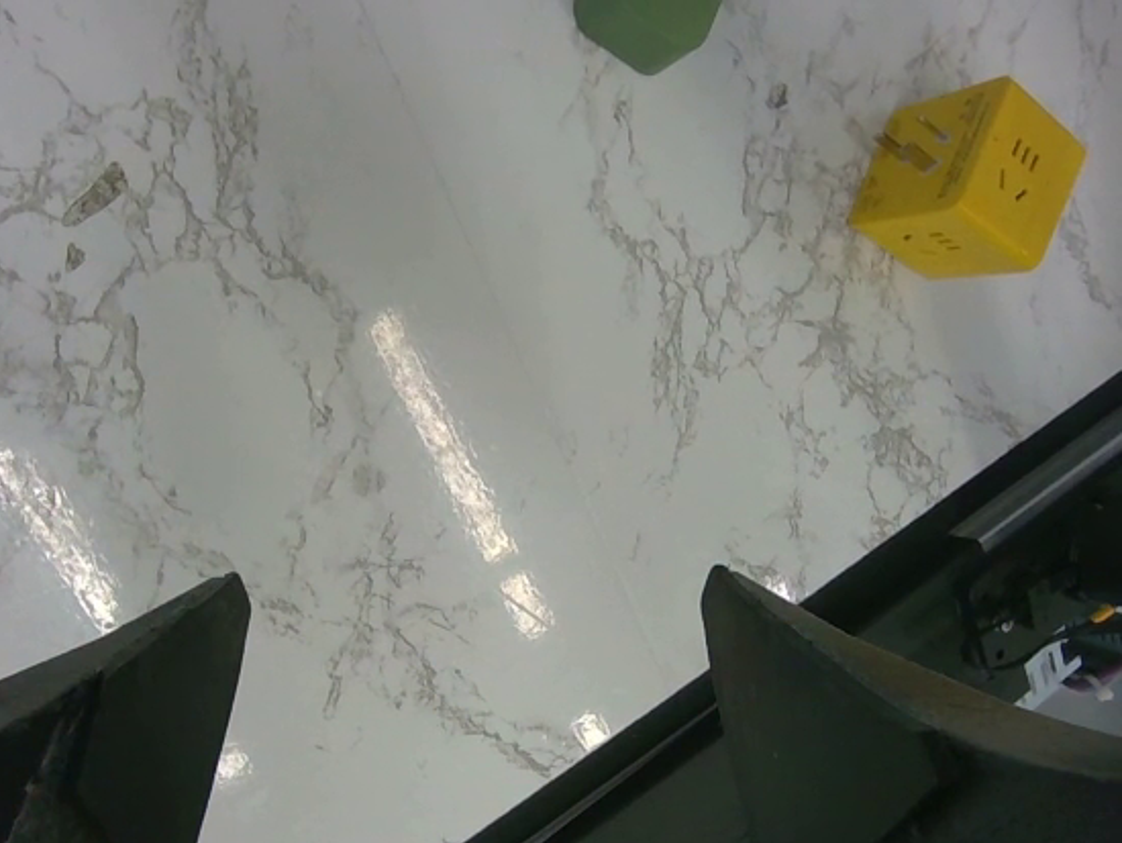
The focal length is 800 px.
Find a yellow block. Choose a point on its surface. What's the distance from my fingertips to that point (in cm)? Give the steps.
Where the fingertips would meet: pixel (472, 592), depth ≈ 14.9 cm
Yellow block: pixel (965, 192), depth ≈ 32.1 cm
Forward = object depth - fingertip depth = 32.1 - 14.9 = 17.2 cm
Right of the fingertips ≈ 19.8 cm
Down from the fingertips ≈ -14.0 cm
Straight-line distance = √(forward² + right² + down²) = √(17.2² + 19.8² + (-14.0)²) = 29.7 cm
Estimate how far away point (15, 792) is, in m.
0.075
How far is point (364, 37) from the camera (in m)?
0.283
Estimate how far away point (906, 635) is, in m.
0.434
